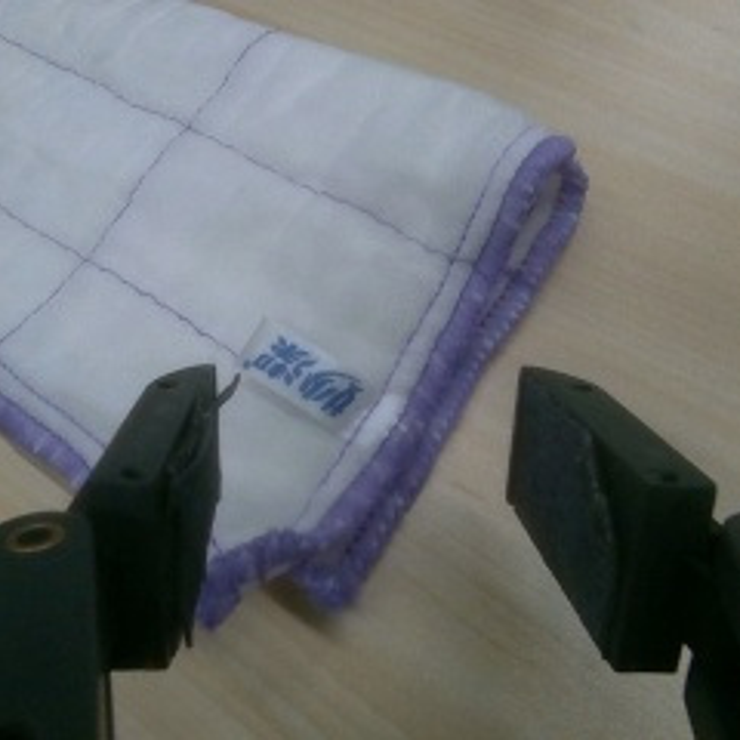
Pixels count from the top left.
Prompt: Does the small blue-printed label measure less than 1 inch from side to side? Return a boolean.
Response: True

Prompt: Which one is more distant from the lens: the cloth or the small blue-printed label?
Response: cloth

